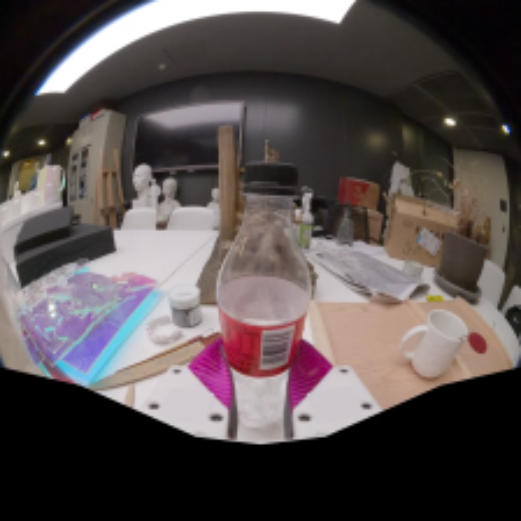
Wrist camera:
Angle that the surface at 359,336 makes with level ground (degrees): 1°
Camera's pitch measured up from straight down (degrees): 70°
